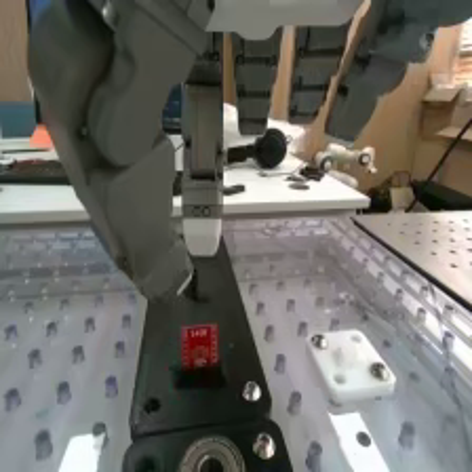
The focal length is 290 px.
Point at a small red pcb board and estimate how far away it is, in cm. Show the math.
Location: (201, 342)
Opposite edges: (182, 346), (218, 346)
Apparent span = 218 − 182 = 36 px
Real span ≈ 1.9 cm
Distance from the camera = focal length × real span ÷ apparent span = 290 × 1.9 ÷ 36 = 15.3 cm
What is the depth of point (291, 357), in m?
0.181
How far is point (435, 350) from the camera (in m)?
0.190
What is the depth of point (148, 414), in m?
0.137
